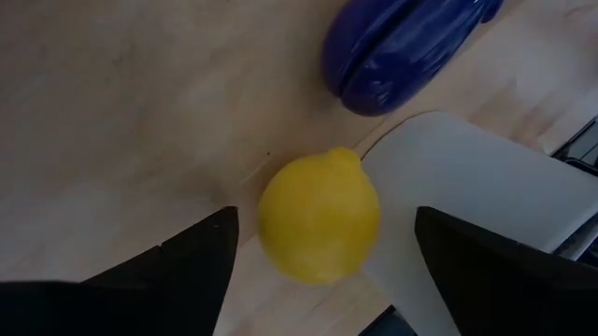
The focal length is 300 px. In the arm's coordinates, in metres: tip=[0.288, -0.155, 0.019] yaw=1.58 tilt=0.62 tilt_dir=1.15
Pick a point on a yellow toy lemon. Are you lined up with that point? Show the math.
Yellow toy lemon: pixel (317, 232)
Spot straight below the gripper: (328, 223)
Gap right in the image ≈ -0.010 m
Gap up in the image ≈ 0.008 m, after correcting for the viewing angle (in raw pixels, the point is below the landing spot)
Image right, in the arm's axes = (cos(yaw), sin(yaw)) = (cos(1.58), sin(1.58)) = (-0.009, 1.000)
Image up, in the arm's axes = (-sin(yaw), cos(yaw)) = (-1.000, -0.009)
Move = gap right × image right + gap up × image up = -0.010 × (-0.009, 1.000) + 0.008 × (-1.000, -0.009) = (-0.008, -0.010) m
Goal = tip + move = (0.288, -0.155) + (-0.008, -0.010) = (0.280, -0.165) m
Length of the move = √((-0.008)² + (-0.010)²) = 0.013 m
Lined up (within 0.02 m)? 0.013 < 0.02, so yes
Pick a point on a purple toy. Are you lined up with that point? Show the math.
Purple toy: pixel (401, 47)
Spot straight below the gripper: (328, 223)
Gap right in the image ≈ 0.018 m
Gap up in the image ≈ 0.060 m
Image right, in the arm's axes = (cos(yaw), sin(yaw)) = (cos(1.58), sin(1.58)) = (-0.009, 1.000)
Image up, in the arm's axes = (-sin(yaw), cos(yaw)) = (-1.000, -0.009)
Move = gap right × image right + gap up × image up = 0.018 × (-0.009, 1.000) + 0.060 × (-1.000, -0.009) = (-0.060, 0.017) m
Goal = tip + move = (0.288, -0.155) + (-0.060, 0.017) = (0.228, -0.138) m
Length of the move = √((-0.060)² + 0.017²) = 0.062 m
Lined up (within 0.02 m)? 0.062 ≥ 0.02, so no
